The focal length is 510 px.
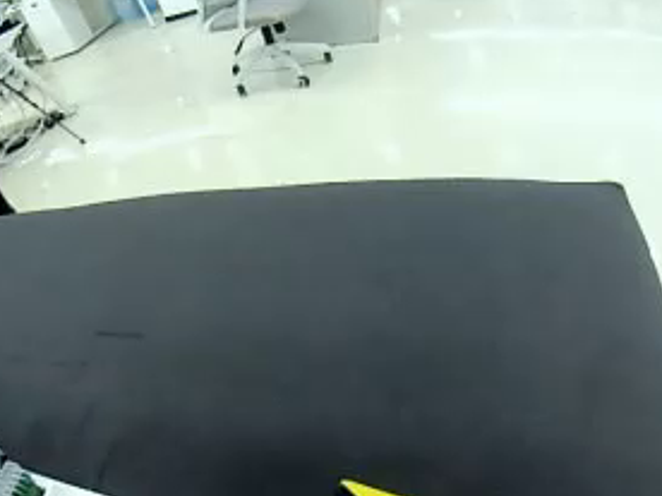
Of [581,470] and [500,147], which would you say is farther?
[500,147]

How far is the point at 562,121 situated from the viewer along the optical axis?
192.2cm

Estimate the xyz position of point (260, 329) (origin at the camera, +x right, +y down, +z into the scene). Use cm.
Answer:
(-4.9, 5.7, 34.7)

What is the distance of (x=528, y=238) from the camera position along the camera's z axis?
0.372 metres

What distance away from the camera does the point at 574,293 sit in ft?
1.078

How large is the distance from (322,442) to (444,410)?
74 mm

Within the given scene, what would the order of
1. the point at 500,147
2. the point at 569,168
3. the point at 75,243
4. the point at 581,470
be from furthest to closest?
the point at 500,147 > the point at 569,168 > the point at 75,243 > the point at 581,470

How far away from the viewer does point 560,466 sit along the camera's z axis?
0.801 ft

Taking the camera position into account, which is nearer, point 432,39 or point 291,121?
point 291,121

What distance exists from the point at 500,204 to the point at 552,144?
163.2 centimetres

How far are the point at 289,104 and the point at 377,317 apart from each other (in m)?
2.124

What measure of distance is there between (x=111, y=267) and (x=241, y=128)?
1.911 m

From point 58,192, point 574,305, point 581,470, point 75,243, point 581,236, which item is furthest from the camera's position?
point 58,192

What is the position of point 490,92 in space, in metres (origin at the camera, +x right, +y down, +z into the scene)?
(0.761, -0.702, 2.168)

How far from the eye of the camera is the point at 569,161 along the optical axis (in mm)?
1724

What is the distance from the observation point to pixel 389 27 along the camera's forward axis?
2930 millimetres

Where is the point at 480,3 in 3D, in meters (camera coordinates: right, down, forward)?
(1.128, -1.633, 3.075)

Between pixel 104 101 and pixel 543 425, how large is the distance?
324.0 cm

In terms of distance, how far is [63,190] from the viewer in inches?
84.02

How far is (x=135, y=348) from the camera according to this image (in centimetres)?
35.2

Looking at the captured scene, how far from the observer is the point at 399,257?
37.8 cm

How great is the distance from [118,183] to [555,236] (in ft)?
6.696

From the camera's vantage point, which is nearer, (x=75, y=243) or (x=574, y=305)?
(x=574, y=305)
